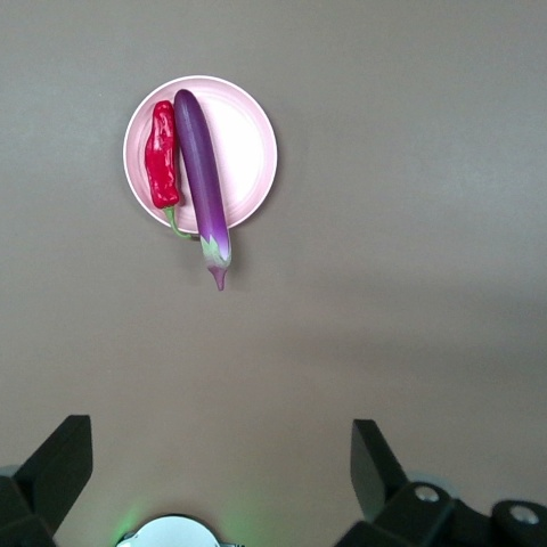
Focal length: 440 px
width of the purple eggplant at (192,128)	4 centimeters.
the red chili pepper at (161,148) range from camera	55 centimeters.
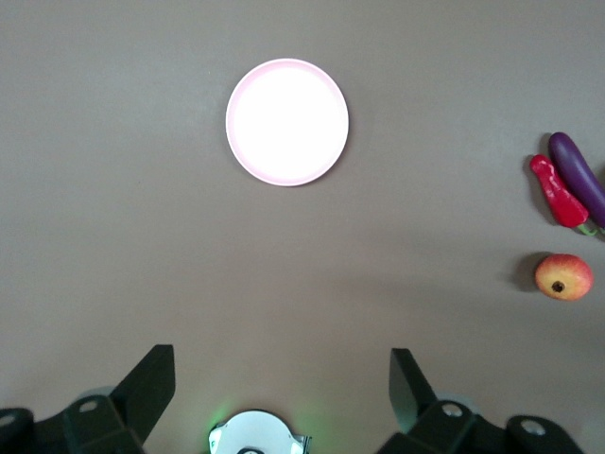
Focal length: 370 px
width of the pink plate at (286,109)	20 centimeters.
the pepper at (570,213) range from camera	60 centimeters.
